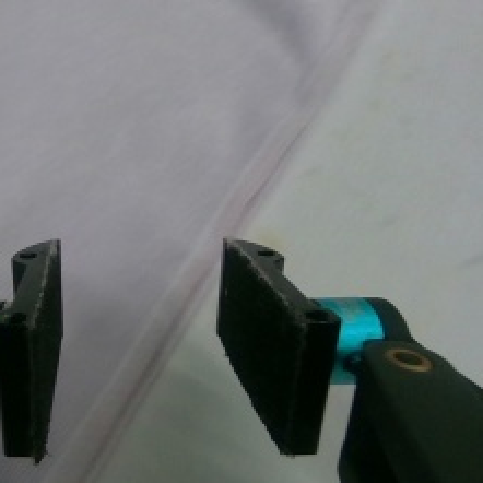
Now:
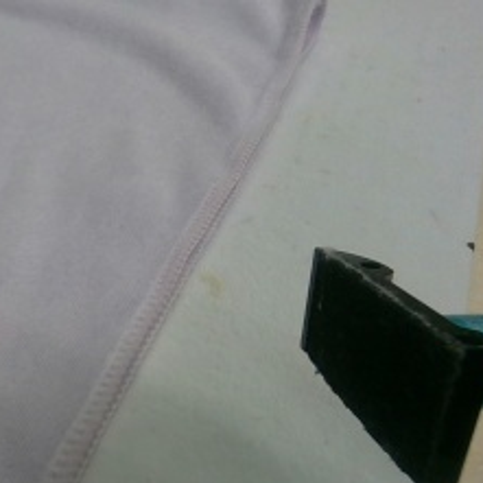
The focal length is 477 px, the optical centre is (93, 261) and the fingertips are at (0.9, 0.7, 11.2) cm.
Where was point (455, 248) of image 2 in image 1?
out of view
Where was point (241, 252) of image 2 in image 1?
[304, 207]
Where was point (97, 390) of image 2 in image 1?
[137, 347]
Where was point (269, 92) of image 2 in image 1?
[351, 16]
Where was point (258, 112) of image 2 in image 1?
[334, 44]
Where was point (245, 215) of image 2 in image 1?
[312, 165]
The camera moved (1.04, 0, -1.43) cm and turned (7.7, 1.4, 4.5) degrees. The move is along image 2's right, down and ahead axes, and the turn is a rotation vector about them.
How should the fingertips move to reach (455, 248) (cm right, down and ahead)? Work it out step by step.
In image 1: out of view, so can't triangulate
Estimated depth ≈ 16.0 cm
Right of the camera ≈ 12.3 cm
Down from the camera ≈ -0.5 cm
Offset = (right, down, depth) − fingertips = (12.3, -0.5, 16.0) − (0.9, 0.7, 11.2) = (11.4, -1.2, 4.8) cm
Between the fingers? no
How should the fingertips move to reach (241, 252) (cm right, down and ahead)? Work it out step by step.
In image 1: (304, 207)
Lens distortion: small
With the camera's turn undone = (304, 207) rotated by (-7.7, -1.4, -4.5) degrees = (286, 256)
Parallax in x = 286 − 241 = 45 px
Pixels from centre = 286 − 93 = 193 px
Depth = (focal length × move right − pixels from centre × move ahead) / parallax = (477 × 1.04 − 193 × (-1.43)) / 45 = (496.08 − (-275.99)) / 45 = 772.07 / 45 = 17.2 cm
Right of the camera = (x − centre x) × depth / focal length = (241 − 93) × 17.2 / 477 = 5.3 cm
Down from the camera = (y − centre y) × depth / focal length = (252 − 261) × 17.2 / 477 = -0.3 cm
Offset = (right, down, depth) − fingertips = (5.3, -0.3, 17.2) − (0.9, 0.7, 11.2) = (4.4, -1.0, 6.0) cm
Between the fingers? no
